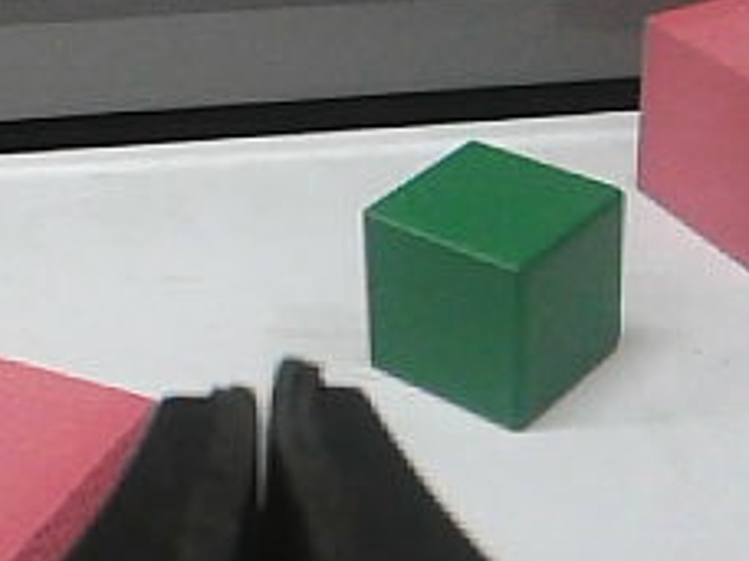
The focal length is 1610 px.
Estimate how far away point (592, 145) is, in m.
0.527
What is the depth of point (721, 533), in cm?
36.2
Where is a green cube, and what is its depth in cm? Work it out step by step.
Position in the image: (494, 247)
Edges: (494, 149), (494, 418)
Apparent size = 418 - 149 = 269 px
Physical size ~ 7.0 cm
Distance = focal length * physical size / apparent size = 1610 * 7.0 / 269 = 41.9 cm
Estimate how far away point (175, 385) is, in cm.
42.6
